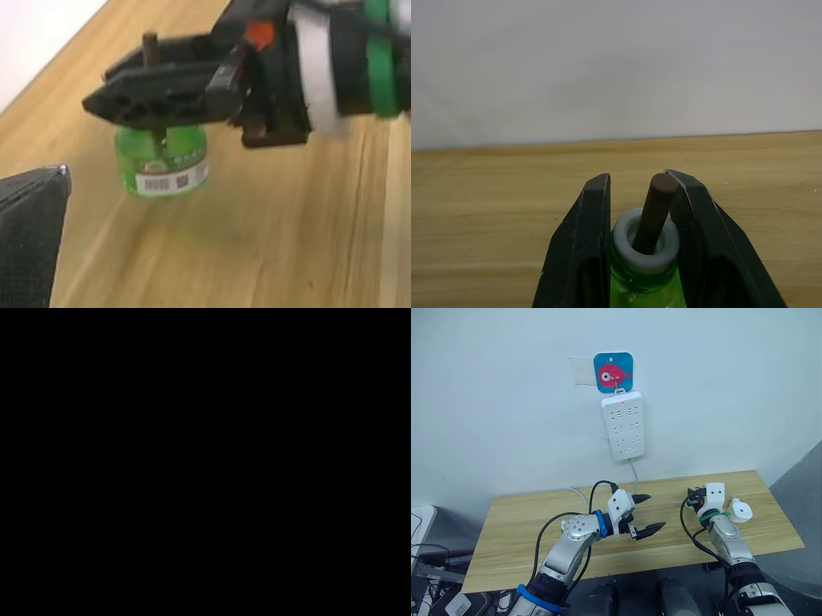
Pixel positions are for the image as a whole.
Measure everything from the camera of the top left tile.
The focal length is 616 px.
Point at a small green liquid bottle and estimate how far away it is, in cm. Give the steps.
Location: (159, 159)
Edge pixels: (119, 163), (207, 161)
Size in the image = sqrt((207 - 119)**2 + (163 - 161)**2) = 88 px
Real size ~ 4.0 cm
Depth = focal length * real size / size in the image = 616 * 4.0 / 88 = 28.0 cm
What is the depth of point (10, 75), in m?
0.378
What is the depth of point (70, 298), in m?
0.272
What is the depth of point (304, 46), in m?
0.229
